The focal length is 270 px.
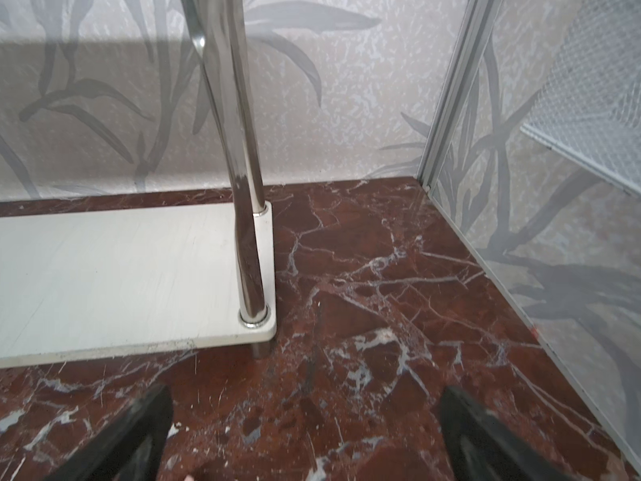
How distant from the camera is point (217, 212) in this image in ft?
1.193

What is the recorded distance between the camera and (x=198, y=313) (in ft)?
0.838

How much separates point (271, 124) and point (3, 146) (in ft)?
1.572

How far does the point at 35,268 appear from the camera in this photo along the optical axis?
281mm

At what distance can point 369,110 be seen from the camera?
1.721 feet

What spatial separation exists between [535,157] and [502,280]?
176 mm

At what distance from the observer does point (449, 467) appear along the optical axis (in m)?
0.242

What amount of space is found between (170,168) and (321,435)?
508mm

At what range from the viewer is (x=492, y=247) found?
46.9 cm

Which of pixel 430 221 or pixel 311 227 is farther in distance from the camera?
pixel 430 221

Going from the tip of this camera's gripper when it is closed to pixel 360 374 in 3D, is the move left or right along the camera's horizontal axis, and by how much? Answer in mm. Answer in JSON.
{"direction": "right", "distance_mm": 49}

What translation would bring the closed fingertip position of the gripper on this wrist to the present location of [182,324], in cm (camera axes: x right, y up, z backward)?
(-12.3, -2.3, -15.3)

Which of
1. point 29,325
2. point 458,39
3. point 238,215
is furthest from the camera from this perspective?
point 458,39

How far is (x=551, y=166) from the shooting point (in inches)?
14.51

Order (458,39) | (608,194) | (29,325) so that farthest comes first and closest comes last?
(458,39) > (608,194) > (29,325)

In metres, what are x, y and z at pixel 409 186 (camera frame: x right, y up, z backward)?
(0.174, 0.100, -0.557)

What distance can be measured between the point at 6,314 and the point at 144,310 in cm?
13.3

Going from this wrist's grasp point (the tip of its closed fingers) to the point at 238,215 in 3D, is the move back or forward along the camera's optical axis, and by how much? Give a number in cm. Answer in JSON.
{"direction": "forward", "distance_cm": 7.6}

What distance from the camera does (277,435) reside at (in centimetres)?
24.7

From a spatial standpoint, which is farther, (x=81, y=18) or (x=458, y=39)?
(x=458, y=39)

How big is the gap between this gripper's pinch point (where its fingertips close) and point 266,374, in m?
0.213

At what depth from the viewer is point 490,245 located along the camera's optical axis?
0.474 metres

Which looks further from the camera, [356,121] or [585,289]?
[356,121]

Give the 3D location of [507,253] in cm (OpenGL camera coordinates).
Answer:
(28.7, -2.0, -44.1)

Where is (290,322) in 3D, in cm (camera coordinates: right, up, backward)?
(-3.9, -9.4, -32.8)

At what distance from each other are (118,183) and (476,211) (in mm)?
686

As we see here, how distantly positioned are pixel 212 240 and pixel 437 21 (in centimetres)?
48.0
